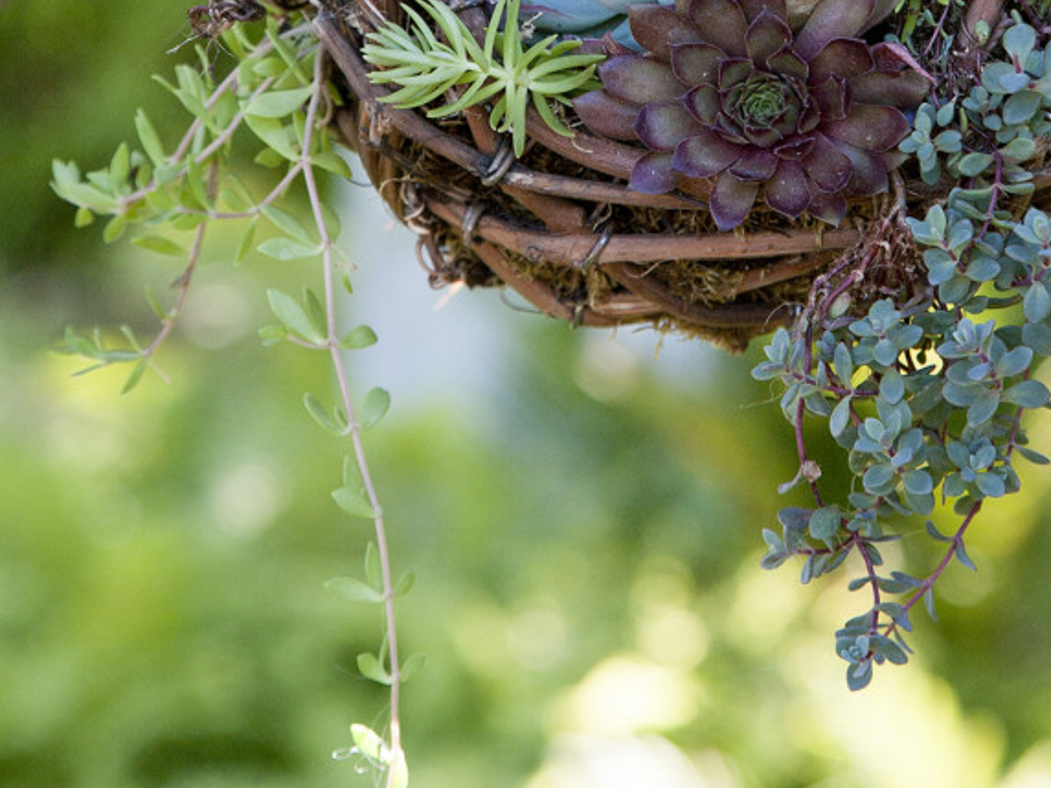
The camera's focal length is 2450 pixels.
What's the range from the camera to the silvery green foliage sprig at pixel (x=311, y=320), in mm? Return JSON. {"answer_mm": 640}
Looking at this photo, what's the depth of the purple echeveria rosette at pixel (x=765, y=90), in mm? Return JSON. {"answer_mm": 578}
